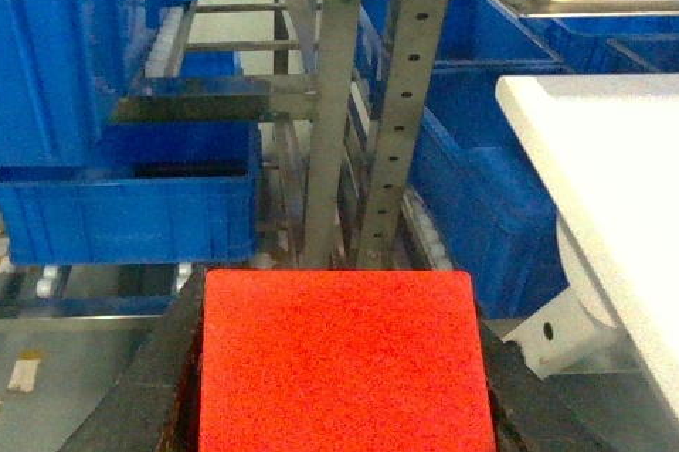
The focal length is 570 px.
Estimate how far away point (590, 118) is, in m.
0.480
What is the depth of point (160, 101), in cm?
60.3
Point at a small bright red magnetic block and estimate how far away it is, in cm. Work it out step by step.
Location: (343, 376)
Edges: (203, 379), (484, 379)
Size in pixels = 484 - 203 = 281 px
Actual size: about 3.5 cm
Distance from the camera = focal length * actual size / size in pixels = 570 * 3.5 / 281 = 7.1 cm
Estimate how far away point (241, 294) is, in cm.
7.1
